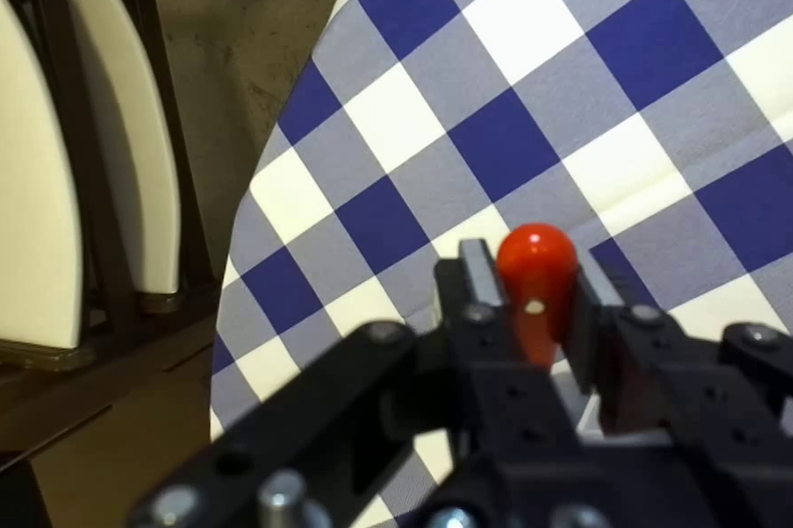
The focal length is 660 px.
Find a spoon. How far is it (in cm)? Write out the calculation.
Position in the image: (537, 246)
Edge pixels: (525, 224), (561, 341)
Apparent span = √((561 - 525)² + (341 - 224)²) = 122 px
Actual span ≈ 3.0 cm
Distance = focal length × actual span / apparent span = 660 × 3.0 / 122 = 16.2 cm
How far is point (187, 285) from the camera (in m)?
0.981
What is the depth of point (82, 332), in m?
0.739
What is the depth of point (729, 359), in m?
0.121
